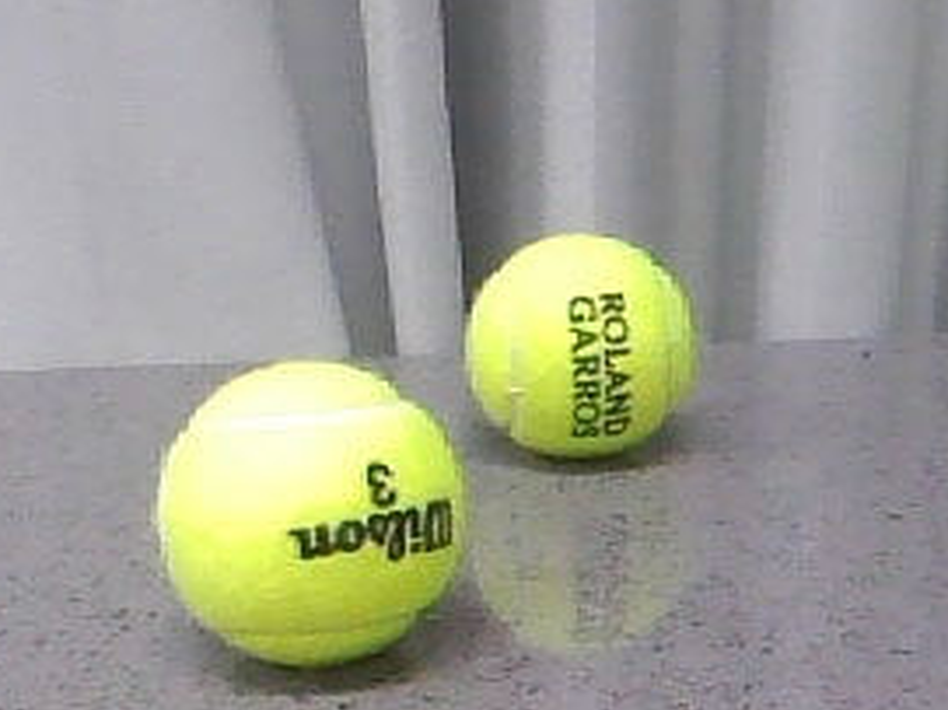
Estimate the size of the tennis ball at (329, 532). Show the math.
Actual size ≈ 6.6 cm
Endpoints: (202, 405), (415, 618)
Apparent size = sqrt((415 - 202)^2 + (618 - 405)^2) = 301 px
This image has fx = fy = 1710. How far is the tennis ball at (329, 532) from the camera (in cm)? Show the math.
Distance = focal length * actual size / apparent size = 1710 * 6.6 / 301 = 37.5 cm
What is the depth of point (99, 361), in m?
0.663
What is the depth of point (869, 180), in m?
0.638
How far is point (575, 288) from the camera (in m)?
0.505
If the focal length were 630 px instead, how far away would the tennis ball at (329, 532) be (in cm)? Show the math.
Distance = focal length * actual size / apparent size = 630 * 6.6 / 301 = 13.8 cm
